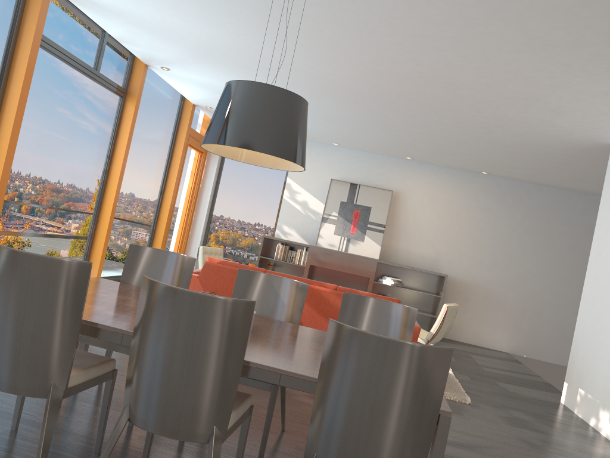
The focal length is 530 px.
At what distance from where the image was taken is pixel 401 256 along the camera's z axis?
395 inches

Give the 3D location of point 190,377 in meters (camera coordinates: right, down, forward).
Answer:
(-0.43, 0.58, 1.99)

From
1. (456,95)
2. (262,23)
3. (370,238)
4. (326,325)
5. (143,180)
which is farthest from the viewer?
(370,238)

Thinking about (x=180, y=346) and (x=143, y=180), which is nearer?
(x=180, y=346)

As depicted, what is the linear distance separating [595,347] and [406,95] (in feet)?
11.4

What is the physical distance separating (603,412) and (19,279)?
5372mm

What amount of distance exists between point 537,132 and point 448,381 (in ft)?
10.6

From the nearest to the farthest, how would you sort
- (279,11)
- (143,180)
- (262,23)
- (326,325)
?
(279,11)
(262,23)
(326,325)
(143,180)

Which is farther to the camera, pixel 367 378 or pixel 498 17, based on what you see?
pixel 498 17

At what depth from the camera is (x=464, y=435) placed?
4.17m

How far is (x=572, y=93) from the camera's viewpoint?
16.6ft

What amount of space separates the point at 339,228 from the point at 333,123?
88.6 inches

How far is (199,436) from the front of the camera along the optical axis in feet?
6.70

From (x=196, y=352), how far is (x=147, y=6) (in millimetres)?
4289

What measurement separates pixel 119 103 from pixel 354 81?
130 inches

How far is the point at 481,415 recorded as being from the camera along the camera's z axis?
4850 mm

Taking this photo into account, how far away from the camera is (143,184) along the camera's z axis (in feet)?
27.7

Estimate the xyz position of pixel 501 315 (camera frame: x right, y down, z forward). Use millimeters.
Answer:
(3628, 1671, 9735)

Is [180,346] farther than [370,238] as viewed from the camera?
No

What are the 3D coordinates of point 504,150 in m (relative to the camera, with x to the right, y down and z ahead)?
(2.94, -1.09, 7.81)

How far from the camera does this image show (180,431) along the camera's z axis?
6.64ft

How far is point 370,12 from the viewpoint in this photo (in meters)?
4.28

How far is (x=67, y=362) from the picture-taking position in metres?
2.16
